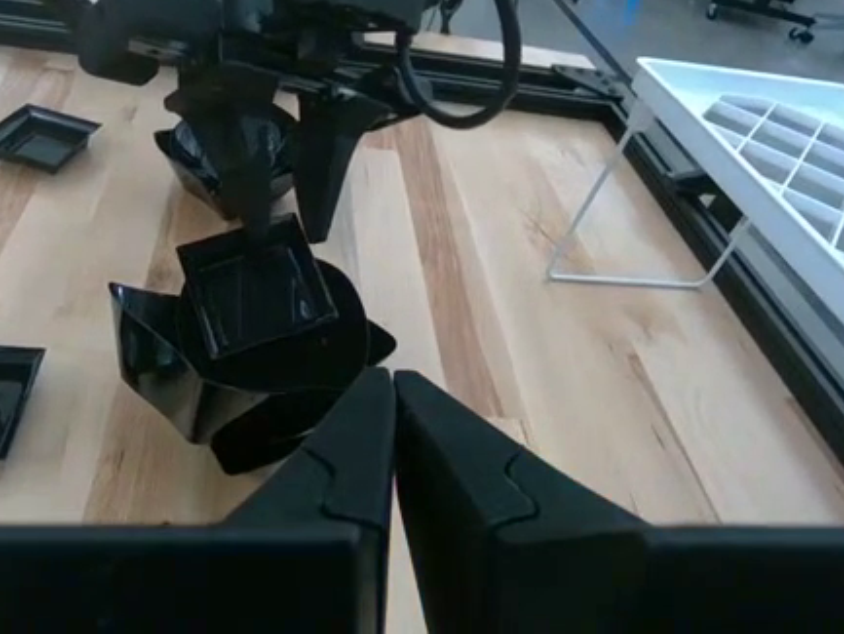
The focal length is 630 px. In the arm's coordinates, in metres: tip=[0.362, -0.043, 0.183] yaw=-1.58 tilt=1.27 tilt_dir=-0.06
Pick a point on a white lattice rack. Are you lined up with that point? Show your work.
White lattice rack: pixel (819, 149)
Going straight down, the gripper lands: below the picture
Gap right in the picture ~ 0.241 m
Gap up in the picture ~ 0.216 m
Picture right, in the arm's axes = (cos(yaw), sin(yaw)) = (cos(-1.58), sin(-1.58)) = (-0.009, -1.000)
Picture up, in the arm's axes = (-sin(yaw), cos(yaw)) = (1.000, -0.009)
Move = gap right * picture right + gap up * picture up = 0.241 * (-0.009, -1.000) + 0.216 * (1.000, -0.009) = (0.214, -0.243) m
Target = tip + move = (0.362, -0.043) + (0.214, -0.243) = (0.576, -0.286) m
Distance to move = sqrt(0.214**2 + (-0.243)**2) = 0.324 m
Lined up (within 0.02 m)? 0.324 >= 0.02, so no
